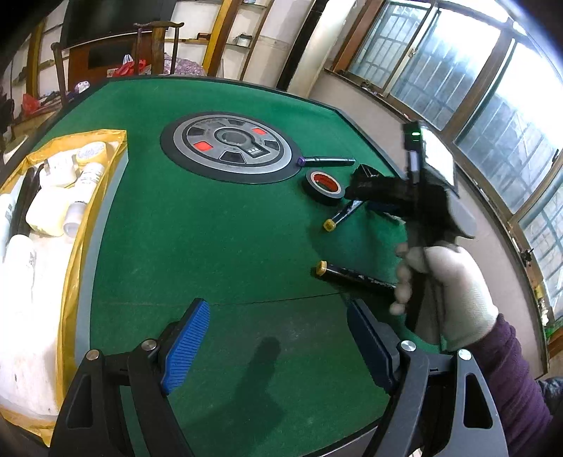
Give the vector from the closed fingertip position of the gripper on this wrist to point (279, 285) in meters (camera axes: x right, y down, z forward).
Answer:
(0.002, 0.003, 0.056)

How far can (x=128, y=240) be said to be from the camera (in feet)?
0.519

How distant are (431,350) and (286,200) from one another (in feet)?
0.882

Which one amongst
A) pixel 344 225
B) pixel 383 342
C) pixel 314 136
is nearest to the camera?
pixel 383 342

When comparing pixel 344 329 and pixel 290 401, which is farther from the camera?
pixel 344 329

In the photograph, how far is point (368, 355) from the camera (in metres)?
0.080

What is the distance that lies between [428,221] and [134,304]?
0.802 ft

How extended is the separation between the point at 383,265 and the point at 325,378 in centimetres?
16.4

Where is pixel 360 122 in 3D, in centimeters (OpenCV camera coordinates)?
(63.0, -91.1, 136.4)

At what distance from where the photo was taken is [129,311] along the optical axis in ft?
0.416

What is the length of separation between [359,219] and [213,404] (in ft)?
0.917

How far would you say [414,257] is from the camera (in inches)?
6.51

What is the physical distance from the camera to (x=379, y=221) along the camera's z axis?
30.9cm

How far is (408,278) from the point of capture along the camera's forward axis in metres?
0.177

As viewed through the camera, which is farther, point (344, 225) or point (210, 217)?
point (344, 225)

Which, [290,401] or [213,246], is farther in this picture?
[213,246]

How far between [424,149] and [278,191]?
177 mm

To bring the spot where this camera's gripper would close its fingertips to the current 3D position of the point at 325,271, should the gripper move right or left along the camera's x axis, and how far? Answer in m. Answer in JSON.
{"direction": "right", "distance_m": 0.045}

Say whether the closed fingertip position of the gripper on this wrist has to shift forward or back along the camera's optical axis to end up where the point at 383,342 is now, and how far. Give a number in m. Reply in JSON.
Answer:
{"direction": "back", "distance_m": 0.057}

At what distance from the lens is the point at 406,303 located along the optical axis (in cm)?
17.4

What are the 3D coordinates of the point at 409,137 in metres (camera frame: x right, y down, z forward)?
(0.138, -0.109, 0.175)

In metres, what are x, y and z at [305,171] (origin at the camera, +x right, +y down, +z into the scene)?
(0.043, -0.109, 0.317)

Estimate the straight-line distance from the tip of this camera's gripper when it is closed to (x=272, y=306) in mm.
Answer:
46

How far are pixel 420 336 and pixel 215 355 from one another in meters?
0.172

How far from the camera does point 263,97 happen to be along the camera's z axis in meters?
0.507

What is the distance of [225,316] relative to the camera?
0.154m

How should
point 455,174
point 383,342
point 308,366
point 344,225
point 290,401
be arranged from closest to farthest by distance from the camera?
point 383,342, point 290,401, point 308,366, point 455,174, point 344,225
